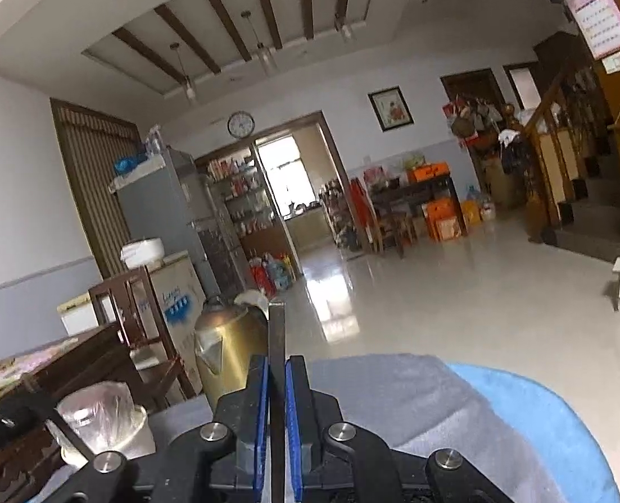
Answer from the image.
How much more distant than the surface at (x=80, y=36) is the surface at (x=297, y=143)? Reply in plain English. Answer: The distance from the camera to the surface at (x=297, y=143) exceeds that to the surface at (x=80, y=36) by 2.86 m.
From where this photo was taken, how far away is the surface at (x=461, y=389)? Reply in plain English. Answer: The surface at (x=461, y=389) has a depth from the camera of 0.44 m.
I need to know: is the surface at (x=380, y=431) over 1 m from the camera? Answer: No
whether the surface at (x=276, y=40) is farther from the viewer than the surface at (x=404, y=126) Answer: No
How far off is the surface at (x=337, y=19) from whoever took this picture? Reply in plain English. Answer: From where the picture was taken, the surface at (x=337, y=19) is about 3.20 m away.
